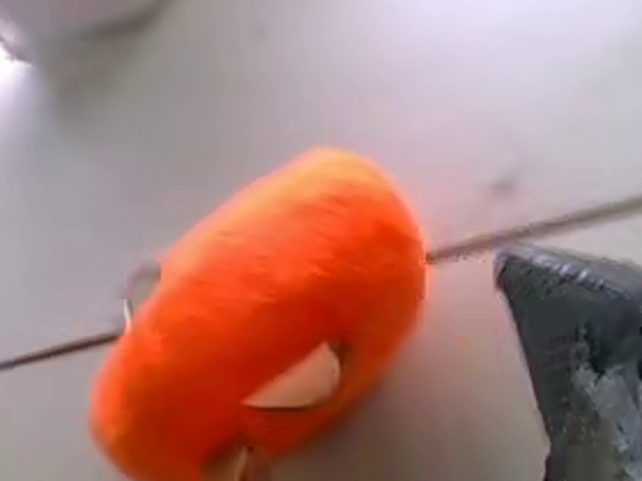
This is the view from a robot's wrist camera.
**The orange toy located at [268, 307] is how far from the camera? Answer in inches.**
7.2

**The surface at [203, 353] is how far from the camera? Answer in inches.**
7.2

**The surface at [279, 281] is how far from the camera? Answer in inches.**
7.3

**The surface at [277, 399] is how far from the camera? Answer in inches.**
7.5

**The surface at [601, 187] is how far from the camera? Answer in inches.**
8.7

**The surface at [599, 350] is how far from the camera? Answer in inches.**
3.4

